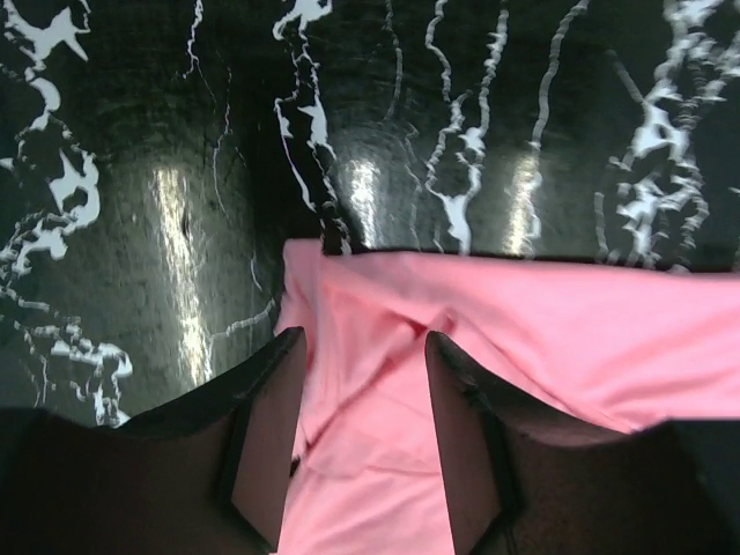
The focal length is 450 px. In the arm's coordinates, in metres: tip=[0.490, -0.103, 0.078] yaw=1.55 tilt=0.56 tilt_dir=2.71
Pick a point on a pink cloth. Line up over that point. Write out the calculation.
Pink cloth: pixel (628, 349)
Spot straight below the gripper: (340, 290)
Gap right in the picture ~ 0.162 m
Gap up in the picture ~ -0.050 m
Picture right, in the arm's axes = (cos(yaw), sin(yaw)) = (cos(1.55), sin(1.55)) = (0.021, 1.000)
Picture up, in the arm's axes = (-sin(yaw), cos(yaw)) = (-1.000, 0.021)
Move = gap right * picture right + gap up * picture up = 0.162 * (0.021, 1.000) + (-0.050) * (-1.000, 0.021) = (0.053, 0.161) m
Goal = tip + move = (0.490, -0.103) + (0.053, 0.161) = (0.543, 0.058) m
Length of the move = sqrt(0.053**2 + 0.161**2) = 0.169 m
Lined up before moving (within 0.02 m)? 0.169 >= 0.02, so no
